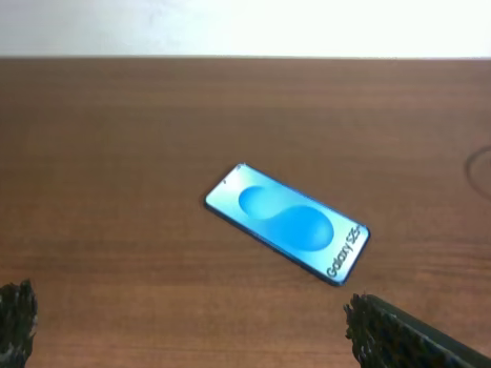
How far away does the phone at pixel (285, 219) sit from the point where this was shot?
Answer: Its depth is about 34.9 centimetres.
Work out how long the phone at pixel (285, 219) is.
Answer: Probably 15.7 centimetres.
